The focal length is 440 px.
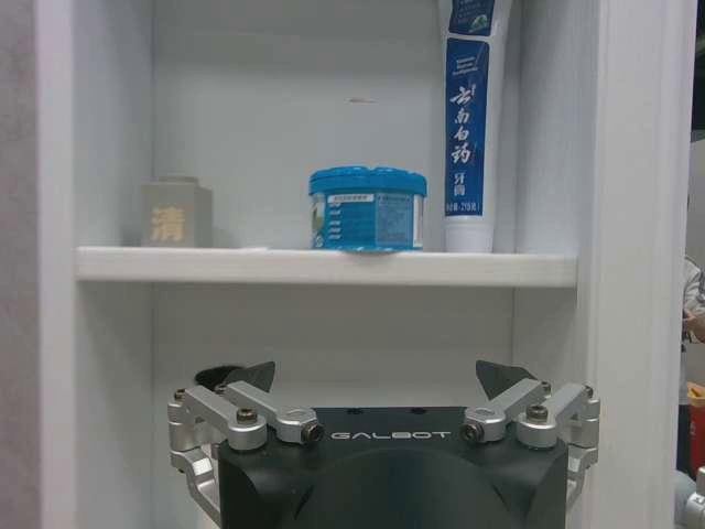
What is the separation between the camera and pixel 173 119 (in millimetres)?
293

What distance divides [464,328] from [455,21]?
8.28 inches

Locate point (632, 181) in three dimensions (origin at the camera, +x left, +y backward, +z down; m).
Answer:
(-0.136, -0.209, -0.043)

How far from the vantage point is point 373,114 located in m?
0.300

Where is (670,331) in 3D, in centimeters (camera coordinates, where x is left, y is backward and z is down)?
(-15.8, -21.4, 3.1)

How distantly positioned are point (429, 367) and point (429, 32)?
0.237 m

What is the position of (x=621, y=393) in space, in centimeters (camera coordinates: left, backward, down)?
(-13.4, -21.4, 6.2)

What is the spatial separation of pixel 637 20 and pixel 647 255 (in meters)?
0.114

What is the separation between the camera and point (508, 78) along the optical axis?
0.946ft

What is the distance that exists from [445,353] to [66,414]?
234 mm

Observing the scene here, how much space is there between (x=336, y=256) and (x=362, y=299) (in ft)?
0.321

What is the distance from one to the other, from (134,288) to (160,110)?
0.399ft

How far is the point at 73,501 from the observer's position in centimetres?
21.2

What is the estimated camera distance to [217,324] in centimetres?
30.4

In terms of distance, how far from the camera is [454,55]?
0.285 m

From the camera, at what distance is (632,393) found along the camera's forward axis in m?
0.215

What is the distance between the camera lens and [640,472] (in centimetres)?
21.7

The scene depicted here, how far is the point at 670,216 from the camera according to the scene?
211 millimetres

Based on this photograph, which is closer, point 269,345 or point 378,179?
point 378,179

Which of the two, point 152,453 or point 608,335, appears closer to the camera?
point 608,335

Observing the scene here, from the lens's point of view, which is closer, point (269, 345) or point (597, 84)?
point (597, 84)
